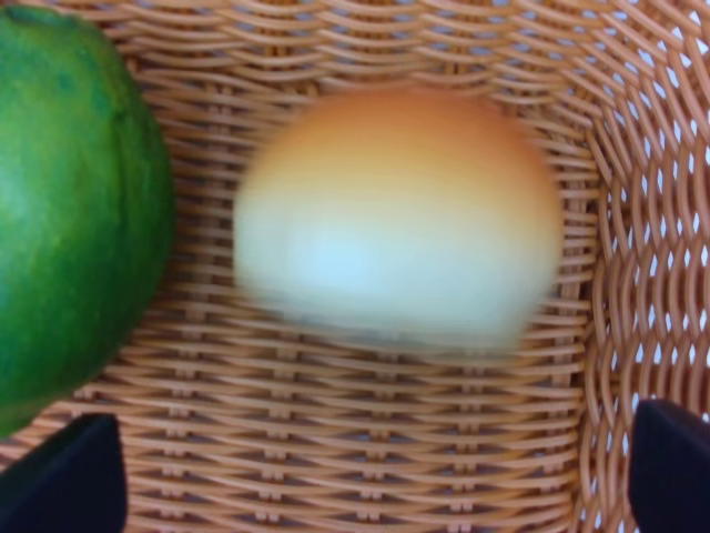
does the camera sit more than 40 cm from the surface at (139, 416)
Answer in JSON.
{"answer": false}
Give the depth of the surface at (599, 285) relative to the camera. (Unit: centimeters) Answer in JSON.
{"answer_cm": 18.8}
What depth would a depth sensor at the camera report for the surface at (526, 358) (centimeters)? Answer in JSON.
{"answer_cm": 18.8}
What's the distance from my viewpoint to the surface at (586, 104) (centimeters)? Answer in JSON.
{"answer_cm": 18.7}
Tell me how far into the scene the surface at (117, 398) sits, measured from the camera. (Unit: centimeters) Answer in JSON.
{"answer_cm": 18.1}
